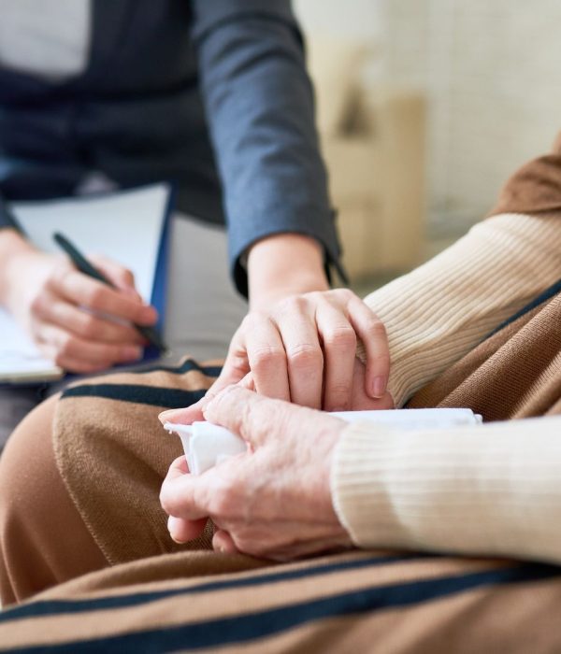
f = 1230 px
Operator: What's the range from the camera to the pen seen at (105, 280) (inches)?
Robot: 38.3 in
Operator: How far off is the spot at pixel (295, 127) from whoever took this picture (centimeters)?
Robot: 102.7 cm
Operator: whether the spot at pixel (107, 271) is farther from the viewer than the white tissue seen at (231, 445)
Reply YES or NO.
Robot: YES
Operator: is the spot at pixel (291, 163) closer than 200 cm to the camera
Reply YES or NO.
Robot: YES
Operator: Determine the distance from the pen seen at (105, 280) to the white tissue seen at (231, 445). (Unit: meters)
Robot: 0.345 m
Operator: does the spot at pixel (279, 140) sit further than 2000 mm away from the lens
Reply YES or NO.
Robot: NO
